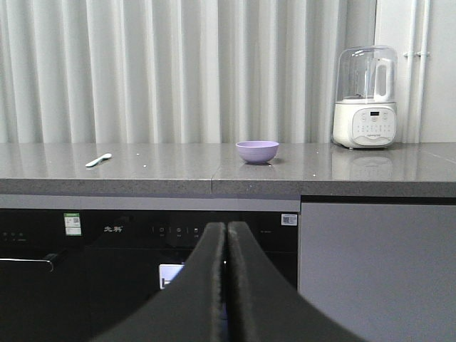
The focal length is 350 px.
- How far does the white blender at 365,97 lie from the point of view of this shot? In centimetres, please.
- 129.0 centimetres or so.
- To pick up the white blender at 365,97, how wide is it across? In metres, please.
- It's about 0.223 metres across.
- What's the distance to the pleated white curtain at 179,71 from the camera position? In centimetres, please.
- It's about 148.9 centimetres away.
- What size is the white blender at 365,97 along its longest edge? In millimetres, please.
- That's around 358 millimetres.
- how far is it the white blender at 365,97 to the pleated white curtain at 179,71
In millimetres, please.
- Around 746 millimetres.
